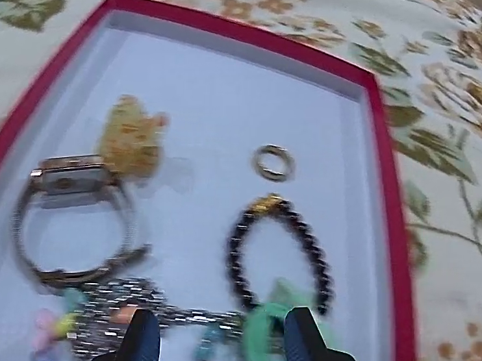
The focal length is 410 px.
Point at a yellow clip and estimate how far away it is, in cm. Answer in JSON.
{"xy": [134, 134], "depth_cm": 21.3}
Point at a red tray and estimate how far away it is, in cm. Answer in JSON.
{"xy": [386, 137], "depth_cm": 26.9}
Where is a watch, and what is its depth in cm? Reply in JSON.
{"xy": [79, 221], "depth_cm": 20.4}
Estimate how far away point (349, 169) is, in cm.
27.7
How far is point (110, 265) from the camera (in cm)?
18.8
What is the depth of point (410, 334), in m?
0.19
